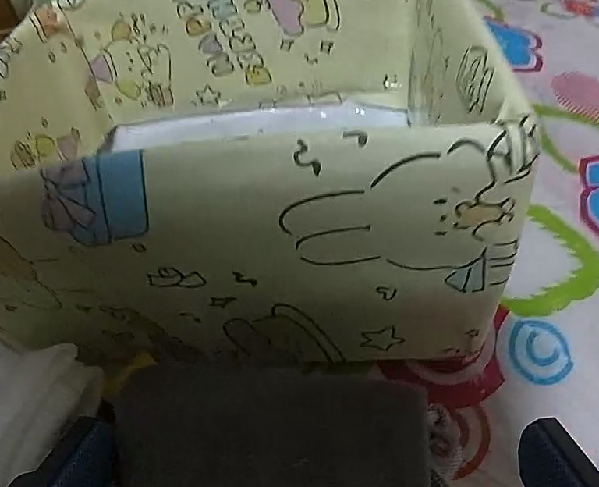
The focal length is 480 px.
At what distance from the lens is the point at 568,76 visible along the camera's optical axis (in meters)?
0.265

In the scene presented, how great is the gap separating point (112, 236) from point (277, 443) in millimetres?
59

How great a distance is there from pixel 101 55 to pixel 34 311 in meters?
0.150

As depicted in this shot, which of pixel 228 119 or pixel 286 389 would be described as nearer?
pixel 286 389

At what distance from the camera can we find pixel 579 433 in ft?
0.436

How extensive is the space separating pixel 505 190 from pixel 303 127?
0.158m

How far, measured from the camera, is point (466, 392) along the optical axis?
150 millimetres

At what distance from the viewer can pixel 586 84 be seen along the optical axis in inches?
10.14

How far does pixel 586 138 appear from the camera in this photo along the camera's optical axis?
224 millimetres

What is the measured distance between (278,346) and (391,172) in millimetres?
78

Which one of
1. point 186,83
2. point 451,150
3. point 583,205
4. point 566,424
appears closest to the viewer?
point 451,150

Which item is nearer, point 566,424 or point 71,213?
point 71,213

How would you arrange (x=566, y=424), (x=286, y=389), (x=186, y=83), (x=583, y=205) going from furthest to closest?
(x=186, y=83), (x=583, y=205), (x=566, y=424), (x=286, y=389)

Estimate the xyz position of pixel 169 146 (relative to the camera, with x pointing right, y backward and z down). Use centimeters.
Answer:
(-2.6, -9.3, -2.0)

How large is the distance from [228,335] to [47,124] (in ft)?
0.474

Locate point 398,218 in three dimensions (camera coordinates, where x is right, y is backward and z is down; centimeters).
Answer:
(2.1, -10.0, -0.5)

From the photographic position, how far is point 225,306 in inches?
5.16

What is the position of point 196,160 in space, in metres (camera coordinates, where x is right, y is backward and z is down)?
(-0.020, -0.093, -0.017)

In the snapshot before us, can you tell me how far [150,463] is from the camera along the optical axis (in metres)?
0.094

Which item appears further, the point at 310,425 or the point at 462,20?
the point at 462,20

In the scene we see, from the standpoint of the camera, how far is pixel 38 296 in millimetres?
131

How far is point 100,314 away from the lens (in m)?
0.137

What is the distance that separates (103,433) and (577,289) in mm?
173
